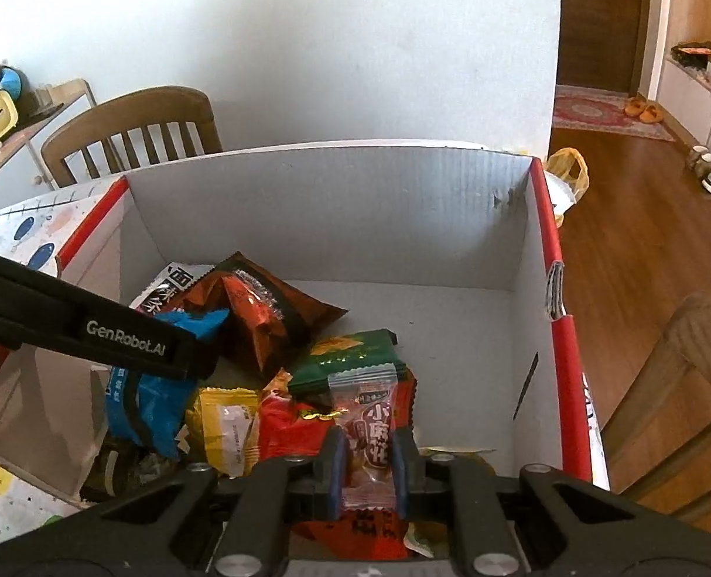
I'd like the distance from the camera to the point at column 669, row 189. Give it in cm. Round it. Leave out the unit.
156
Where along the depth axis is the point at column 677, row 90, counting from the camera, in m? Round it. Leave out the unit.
1.80
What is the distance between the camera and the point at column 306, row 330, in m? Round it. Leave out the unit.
0.26
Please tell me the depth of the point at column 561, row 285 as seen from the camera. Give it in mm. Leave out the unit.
159
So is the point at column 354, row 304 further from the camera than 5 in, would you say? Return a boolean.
true
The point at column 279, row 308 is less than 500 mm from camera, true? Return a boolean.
true
